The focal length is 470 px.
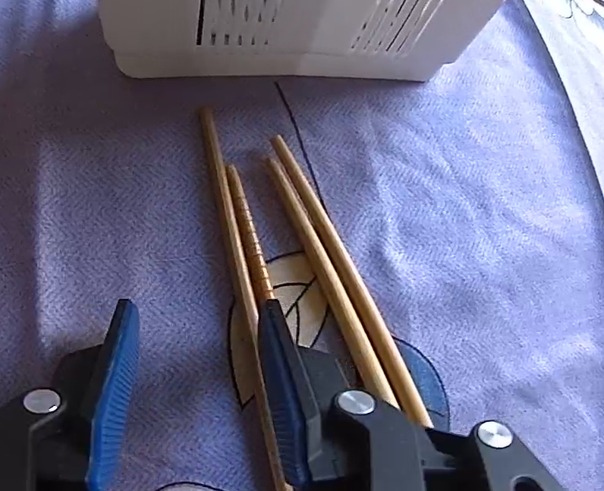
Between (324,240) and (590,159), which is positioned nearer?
(324,240)

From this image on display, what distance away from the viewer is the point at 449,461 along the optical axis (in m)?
0.077

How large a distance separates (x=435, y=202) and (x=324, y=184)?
44 mm

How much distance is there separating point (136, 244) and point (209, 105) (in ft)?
0.181

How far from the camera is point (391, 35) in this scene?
14.5 cm

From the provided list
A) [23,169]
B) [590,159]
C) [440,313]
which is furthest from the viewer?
[590,159]

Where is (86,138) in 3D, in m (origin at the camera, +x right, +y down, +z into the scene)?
(-0.070, -0.035, 0.138)

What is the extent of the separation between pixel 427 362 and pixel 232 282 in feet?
0.233

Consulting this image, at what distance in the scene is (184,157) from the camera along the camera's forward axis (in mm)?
146

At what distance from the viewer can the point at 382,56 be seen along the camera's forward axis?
0.158 m

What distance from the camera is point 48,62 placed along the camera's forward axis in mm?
141

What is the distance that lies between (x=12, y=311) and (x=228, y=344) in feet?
0.214

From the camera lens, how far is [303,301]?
0.144 m

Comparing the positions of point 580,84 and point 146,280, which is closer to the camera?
point 146,280

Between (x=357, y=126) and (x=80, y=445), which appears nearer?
(x=80, y=445)

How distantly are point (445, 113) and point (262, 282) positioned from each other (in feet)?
0.345

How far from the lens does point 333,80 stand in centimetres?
16.9

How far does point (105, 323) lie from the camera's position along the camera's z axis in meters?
0.126

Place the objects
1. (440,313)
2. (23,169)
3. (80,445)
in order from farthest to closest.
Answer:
(440,313) → (23,169) → (80,445)

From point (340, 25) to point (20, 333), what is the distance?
0.137 m

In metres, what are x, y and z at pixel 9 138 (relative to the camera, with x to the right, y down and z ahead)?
(-0.096, -0.035, 0.131)

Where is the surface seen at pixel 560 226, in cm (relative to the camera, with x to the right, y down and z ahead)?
(11.6, -0.5, 18.4)

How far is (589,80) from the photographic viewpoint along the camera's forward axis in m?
0.225
